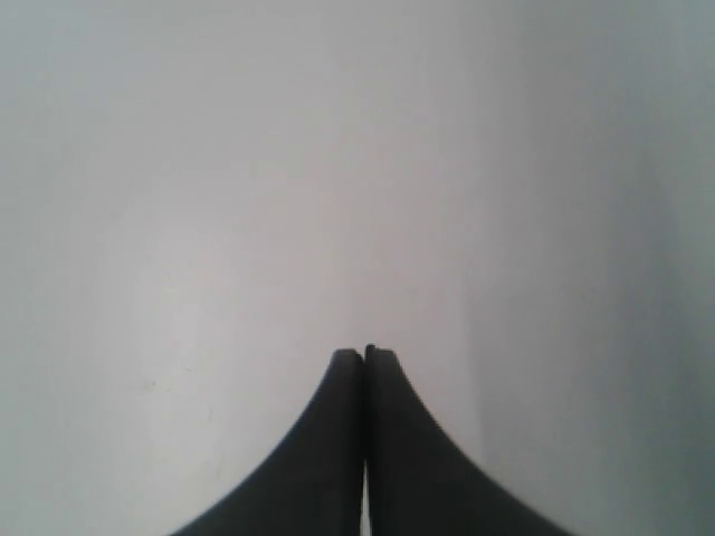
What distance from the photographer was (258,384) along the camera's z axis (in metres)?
0.25

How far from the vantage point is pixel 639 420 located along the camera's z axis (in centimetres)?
24.7

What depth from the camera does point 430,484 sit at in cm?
6.9

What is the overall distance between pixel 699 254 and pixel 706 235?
0.034ft

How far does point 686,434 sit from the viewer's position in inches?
9.62

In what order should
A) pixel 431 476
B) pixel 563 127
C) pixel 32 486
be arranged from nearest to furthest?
pixel 431 476, pixel 32 486, pixel 563 127

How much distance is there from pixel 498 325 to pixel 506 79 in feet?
0.42

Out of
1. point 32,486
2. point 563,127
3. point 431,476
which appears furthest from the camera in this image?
point 563,127

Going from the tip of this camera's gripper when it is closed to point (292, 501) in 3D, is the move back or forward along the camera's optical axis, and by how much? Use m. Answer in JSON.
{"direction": "back", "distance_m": 0.055}

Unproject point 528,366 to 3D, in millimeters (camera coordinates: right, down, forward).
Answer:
(80, 57, 254)

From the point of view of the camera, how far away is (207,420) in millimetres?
251

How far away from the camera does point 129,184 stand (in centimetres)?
27.8

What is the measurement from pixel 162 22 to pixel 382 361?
0.26 meters

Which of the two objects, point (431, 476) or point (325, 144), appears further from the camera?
point (325, 144)

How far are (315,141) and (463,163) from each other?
0.08 m

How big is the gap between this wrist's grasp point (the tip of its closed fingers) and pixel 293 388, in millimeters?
141

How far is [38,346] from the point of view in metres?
0.26

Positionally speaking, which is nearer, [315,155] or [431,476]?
[431,476]

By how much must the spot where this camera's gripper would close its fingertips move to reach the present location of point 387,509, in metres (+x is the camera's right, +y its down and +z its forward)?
(0.002, -0.001, -0.055)

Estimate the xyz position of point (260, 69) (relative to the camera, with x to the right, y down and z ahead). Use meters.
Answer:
(-0.050, -0.091, 0.290)

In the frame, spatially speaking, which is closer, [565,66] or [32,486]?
[32,486]

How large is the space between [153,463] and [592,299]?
21.4 centimetres

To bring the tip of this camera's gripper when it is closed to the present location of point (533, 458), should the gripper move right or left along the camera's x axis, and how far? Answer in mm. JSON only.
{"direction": "right", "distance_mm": 76}

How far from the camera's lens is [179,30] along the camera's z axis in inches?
11.67

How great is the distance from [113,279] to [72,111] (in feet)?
0.31

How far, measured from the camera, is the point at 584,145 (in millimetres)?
278

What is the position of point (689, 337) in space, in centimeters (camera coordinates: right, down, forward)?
(15.3, 4.3, 25.5)
